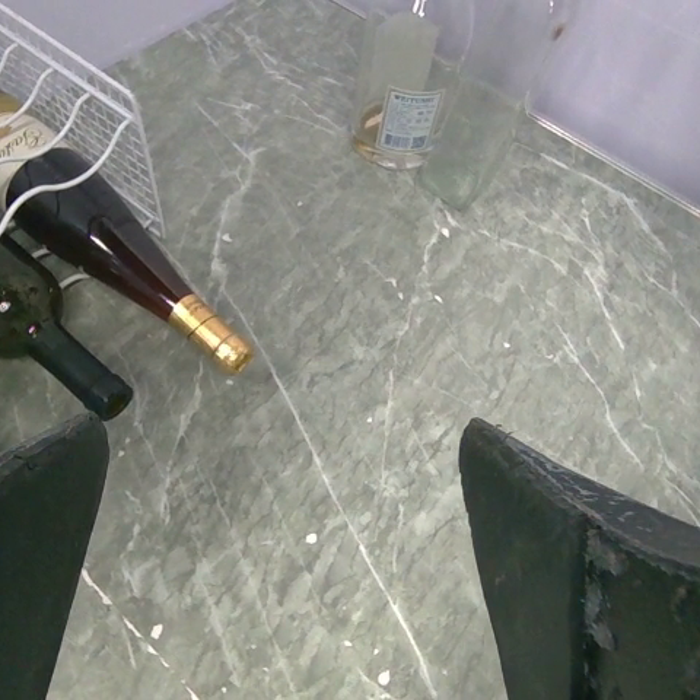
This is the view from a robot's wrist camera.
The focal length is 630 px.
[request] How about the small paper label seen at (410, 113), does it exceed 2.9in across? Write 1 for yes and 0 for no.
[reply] 0
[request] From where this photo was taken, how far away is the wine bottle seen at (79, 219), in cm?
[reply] ~47.0cm
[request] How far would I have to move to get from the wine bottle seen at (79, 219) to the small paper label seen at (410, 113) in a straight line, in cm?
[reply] ~29.3cm
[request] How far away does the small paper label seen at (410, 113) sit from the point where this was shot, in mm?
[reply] ~547mm
